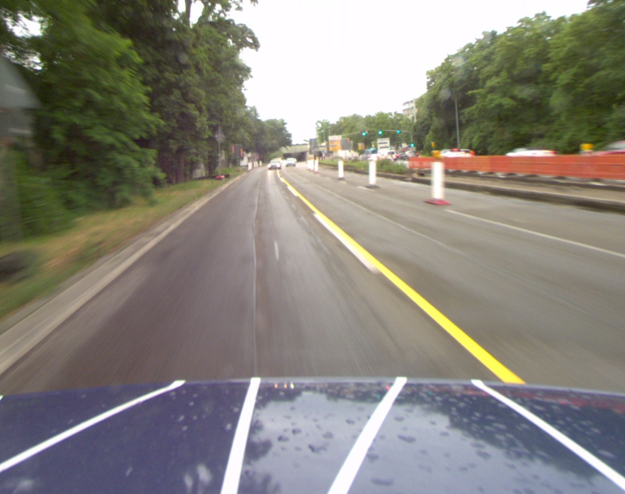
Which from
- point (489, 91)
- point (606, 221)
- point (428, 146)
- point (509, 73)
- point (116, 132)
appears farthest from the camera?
point (428, 146)

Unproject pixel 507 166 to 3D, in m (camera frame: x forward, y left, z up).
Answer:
(25.57, -10.77, 4.72)

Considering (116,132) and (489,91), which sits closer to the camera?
(116,132)

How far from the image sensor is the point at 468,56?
2558 inches

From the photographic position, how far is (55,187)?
11800mm

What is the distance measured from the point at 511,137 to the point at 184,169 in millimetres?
41175

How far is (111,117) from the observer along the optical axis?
11883 mm

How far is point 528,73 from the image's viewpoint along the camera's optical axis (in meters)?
47.9

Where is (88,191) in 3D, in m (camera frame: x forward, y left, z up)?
(12.25, 6.84, 1.63)

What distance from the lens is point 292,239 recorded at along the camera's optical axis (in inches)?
350

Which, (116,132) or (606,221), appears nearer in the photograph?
(606,221)

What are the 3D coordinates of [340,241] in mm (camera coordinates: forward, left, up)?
(8615, -469, 151)

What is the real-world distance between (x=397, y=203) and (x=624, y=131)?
31.1 meters

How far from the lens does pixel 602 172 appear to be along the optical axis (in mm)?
18462

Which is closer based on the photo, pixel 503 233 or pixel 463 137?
pixel 503 233

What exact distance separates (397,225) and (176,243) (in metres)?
5.09

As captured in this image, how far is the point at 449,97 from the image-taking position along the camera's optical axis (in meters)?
68.6

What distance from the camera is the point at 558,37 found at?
145ft

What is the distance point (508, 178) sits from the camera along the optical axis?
77.7 feet

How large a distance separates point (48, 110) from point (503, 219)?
484 inches

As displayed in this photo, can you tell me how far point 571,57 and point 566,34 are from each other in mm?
2395

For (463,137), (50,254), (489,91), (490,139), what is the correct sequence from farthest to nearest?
(463,137) > (490,139) > (489,91) > (50,254)

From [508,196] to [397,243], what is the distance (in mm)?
9790
